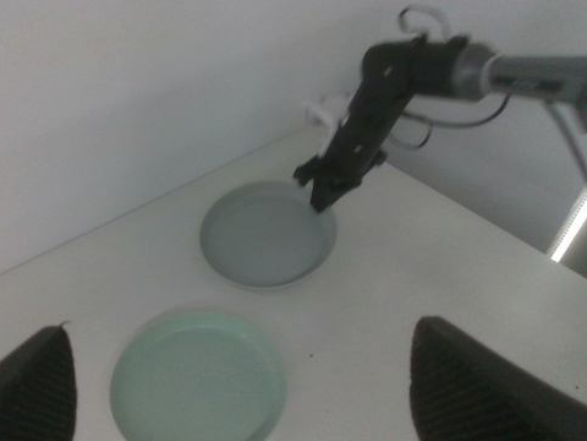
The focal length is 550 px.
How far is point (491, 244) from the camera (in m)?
0.76
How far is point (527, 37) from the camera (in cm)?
77.4
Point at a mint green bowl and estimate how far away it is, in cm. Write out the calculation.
Position in the image: (198, 376)
Edge pixels: (113, 376), (284, 376)
Size in pixels = 284 - 113 = 171 px
Physical size ≈ 18.6 cm
Depth = focal length × physical size / size in pixels = 550 × 18.6 / 171 = 59.8 cm
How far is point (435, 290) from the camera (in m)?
0.70
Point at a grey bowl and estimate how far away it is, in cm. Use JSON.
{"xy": [268, 233], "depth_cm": 77.0}
